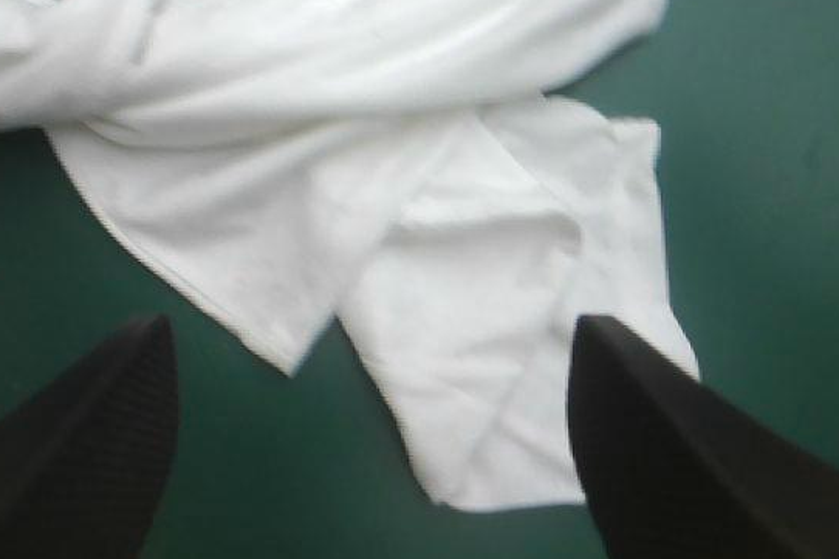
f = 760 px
Operator: Measure the gap from the fingertips to the cloth @ (316, 135). Answer in cm.
Robot: 23.8 centimetres
